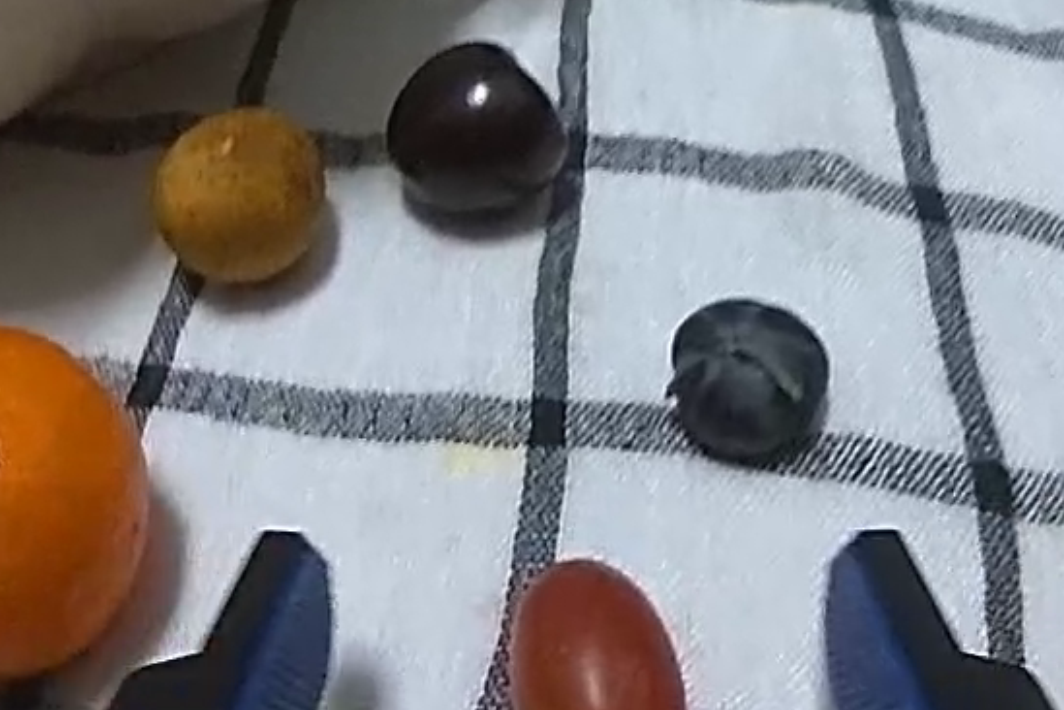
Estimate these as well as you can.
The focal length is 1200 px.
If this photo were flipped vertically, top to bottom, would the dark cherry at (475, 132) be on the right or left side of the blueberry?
Left.
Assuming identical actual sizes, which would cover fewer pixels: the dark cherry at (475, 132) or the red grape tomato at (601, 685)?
The dark cherry.
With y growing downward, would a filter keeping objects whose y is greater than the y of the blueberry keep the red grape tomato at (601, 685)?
Yes.
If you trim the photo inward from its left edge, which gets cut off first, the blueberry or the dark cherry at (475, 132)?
The dark cherry.
